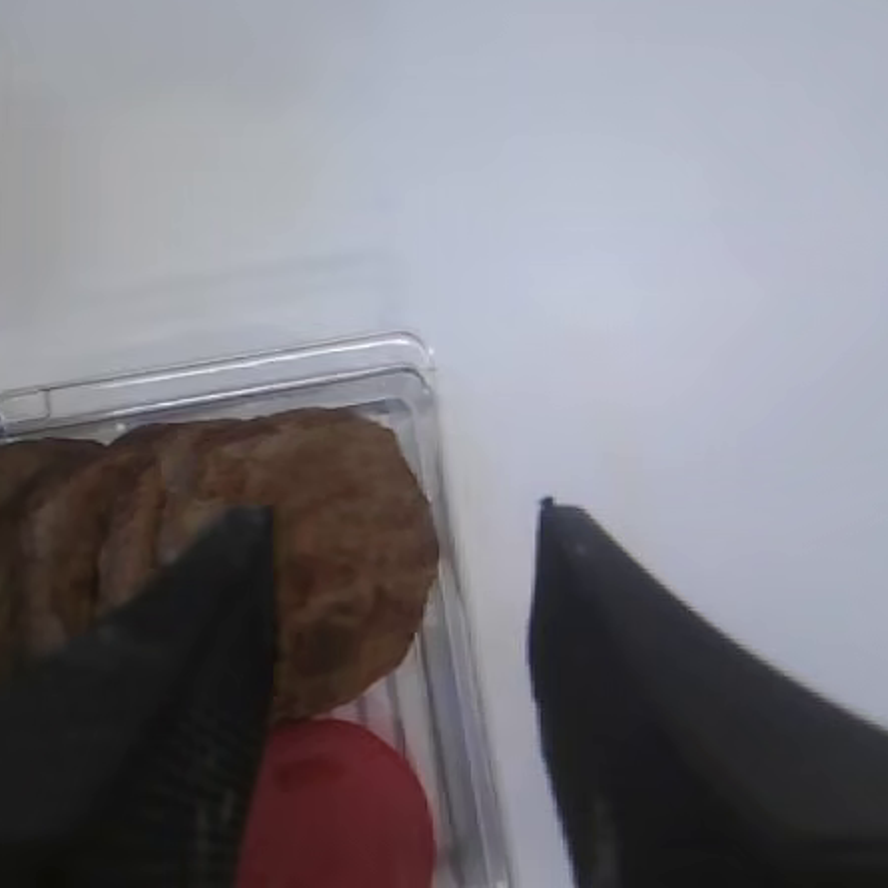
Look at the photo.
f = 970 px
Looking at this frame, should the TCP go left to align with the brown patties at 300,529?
Yes.
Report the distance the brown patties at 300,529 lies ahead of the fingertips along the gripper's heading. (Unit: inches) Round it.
6 inches ahead.
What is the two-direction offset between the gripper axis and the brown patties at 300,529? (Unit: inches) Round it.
Move 1 inch to the left and 3 inches down.
